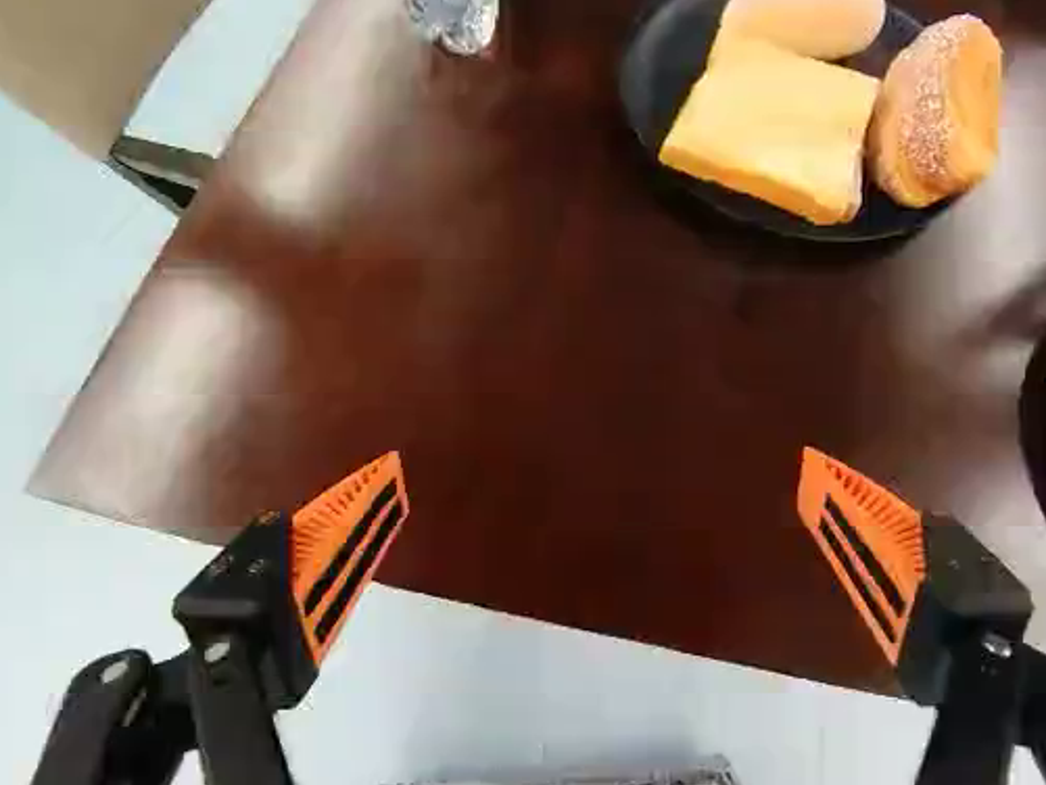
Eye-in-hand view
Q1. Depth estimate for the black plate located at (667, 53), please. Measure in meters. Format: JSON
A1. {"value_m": 0.359}

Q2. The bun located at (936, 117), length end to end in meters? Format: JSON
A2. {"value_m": 0.114}

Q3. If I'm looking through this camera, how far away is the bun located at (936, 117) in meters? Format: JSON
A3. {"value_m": 0.282}

